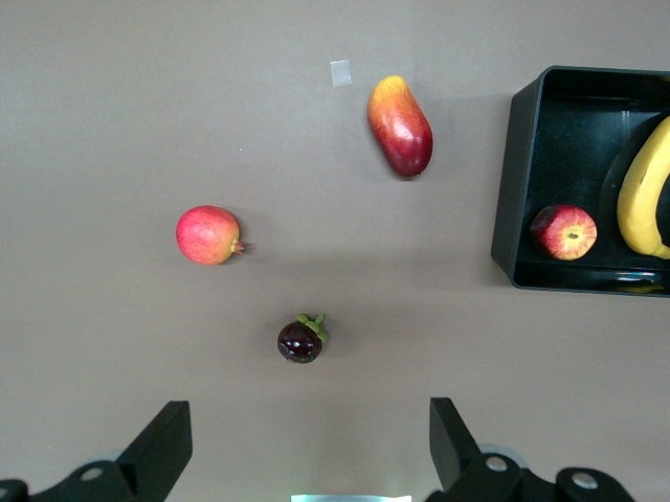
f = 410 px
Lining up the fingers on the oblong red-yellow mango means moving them 8.2cm right and 18.6cm up.
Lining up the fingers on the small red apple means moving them 28.2cm right and 6.3cm up.
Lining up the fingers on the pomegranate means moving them 14.8cm left and 5.8cm up.
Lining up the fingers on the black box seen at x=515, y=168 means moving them 22.0cm right and 13.7cm up.
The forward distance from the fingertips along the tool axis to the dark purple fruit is 37.3cm.
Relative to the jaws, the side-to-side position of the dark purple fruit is 4.0cm left.
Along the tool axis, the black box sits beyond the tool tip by 32.9cm.
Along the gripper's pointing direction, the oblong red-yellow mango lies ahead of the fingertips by 32.7cm.
